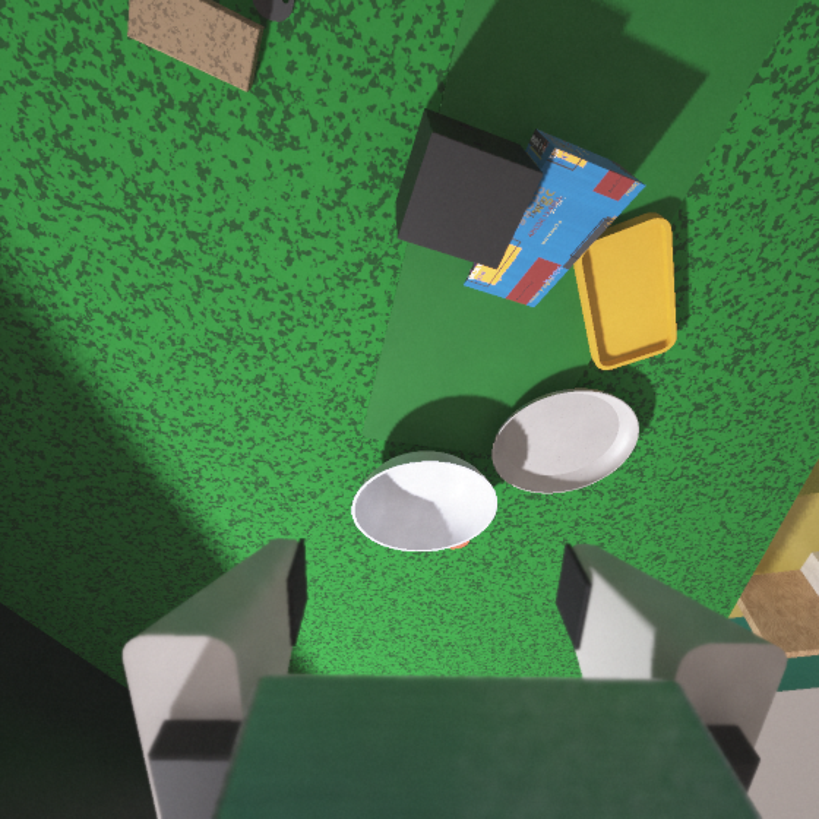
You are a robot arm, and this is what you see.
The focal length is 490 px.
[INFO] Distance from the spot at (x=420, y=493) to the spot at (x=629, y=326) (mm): 299
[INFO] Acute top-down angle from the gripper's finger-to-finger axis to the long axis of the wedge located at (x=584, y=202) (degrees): 73
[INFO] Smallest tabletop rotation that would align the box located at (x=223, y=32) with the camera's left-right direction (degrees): 24
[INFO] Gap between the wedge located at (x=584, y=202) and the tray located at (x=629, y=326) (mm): 4
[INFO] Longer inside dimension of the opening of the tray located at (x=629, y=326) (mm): 128
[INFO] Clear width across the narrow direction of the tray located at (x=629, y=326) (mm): 66
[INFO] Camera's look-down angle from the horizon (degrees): 49
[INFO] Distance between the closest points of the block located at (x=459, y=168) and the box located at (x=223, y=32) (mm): 109
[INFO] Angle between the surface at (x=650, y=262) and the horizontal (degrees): 0
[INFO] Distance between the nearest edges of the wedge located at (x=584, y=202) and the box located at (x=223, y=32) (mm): 188
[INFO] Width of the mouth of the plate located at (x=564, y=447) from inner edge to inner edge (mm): 154
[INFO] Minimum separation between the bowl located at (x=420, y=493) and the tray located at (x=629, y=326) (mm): 158
